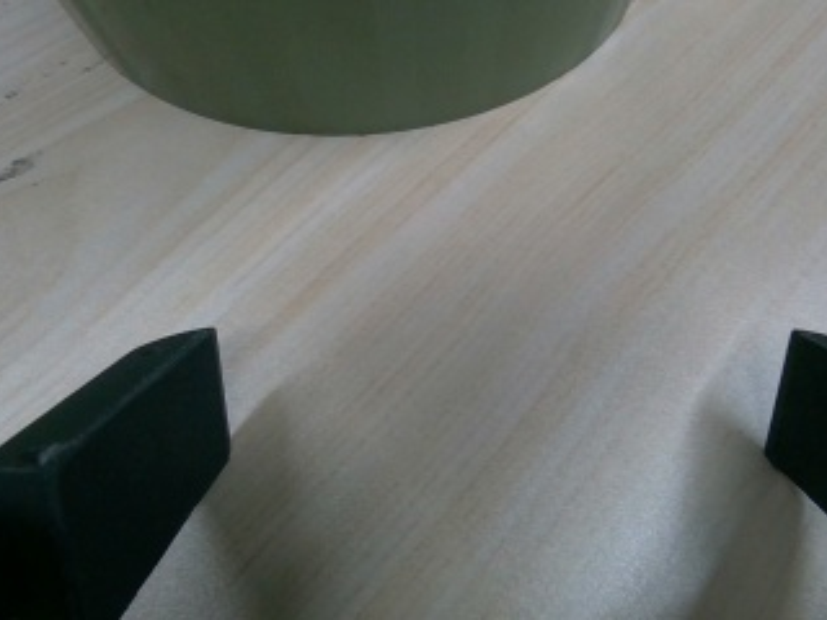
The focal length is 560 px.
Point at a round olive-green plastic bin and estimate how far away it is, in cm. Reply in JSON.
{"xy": [280, 65], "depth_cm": 11.0}
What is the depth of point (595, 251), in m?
0.114
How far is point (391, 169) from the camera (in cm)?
12.4
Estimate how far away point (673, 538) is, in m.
0.090
